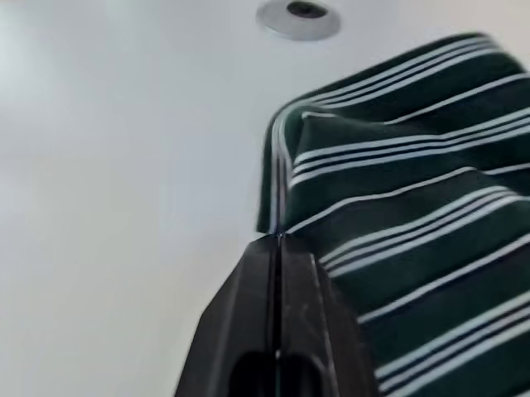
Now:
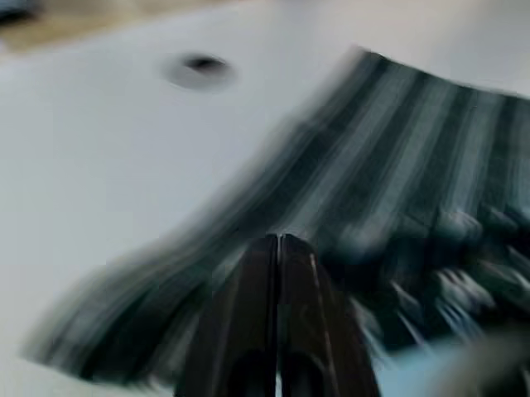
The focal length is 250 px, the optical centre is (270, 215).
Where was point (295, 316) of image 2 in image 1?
on the gripper
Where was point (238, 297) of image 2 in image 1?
on the gripper
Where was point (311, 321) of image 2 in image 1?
on the gripper
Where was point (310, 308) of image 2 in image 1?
on the gripper
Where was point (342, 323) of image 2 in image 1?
on the gripper
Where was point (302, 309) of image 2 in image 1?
on the gripper
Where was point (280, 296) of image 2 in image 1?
on the gripper
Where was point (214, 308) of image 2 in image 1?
on the gripper
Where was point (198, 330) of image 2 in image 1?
on the gripper
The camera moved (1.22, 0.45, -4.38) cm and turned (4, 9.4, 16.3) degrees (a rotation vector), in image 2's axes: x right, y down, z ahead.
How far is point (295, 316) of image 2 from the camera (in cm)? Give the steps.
Same point in image 1: it moves with the camera, so can't triangulate
Depth by eye ≈ 5.7 cm
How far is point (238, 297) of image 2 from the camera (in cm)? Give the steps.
Same point in image 1: it moves with the camera, so can't triangulate
Depth by eye ≈ 6.2 cm
